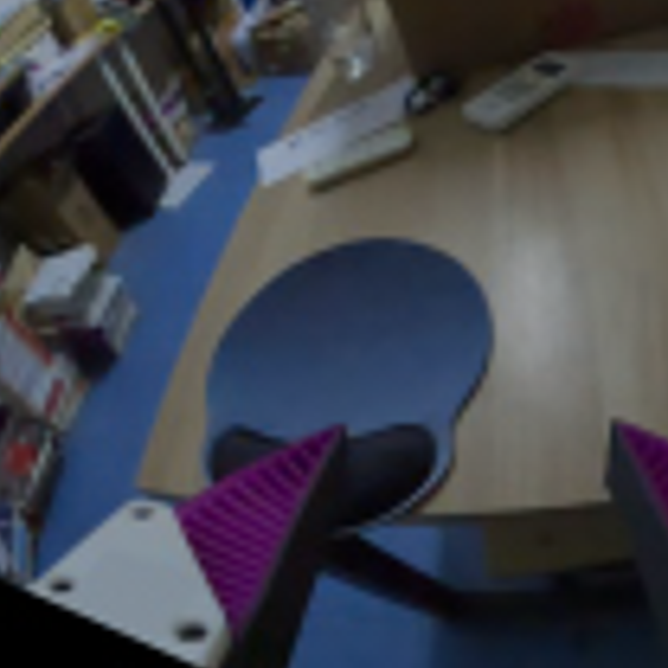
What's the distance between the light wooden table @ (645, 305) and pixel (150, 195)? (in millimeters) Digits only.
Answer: 2294
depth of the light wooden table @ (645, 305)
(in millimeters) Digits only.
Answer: 324
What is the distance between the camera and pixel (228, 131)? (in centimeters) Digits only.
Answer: 257.4
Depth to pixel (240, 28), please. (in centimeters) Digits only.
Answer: 282.0
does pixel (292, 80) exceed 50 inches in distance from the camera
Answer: Yes
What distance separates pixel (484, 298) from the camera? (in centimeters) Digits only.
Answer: 38.3
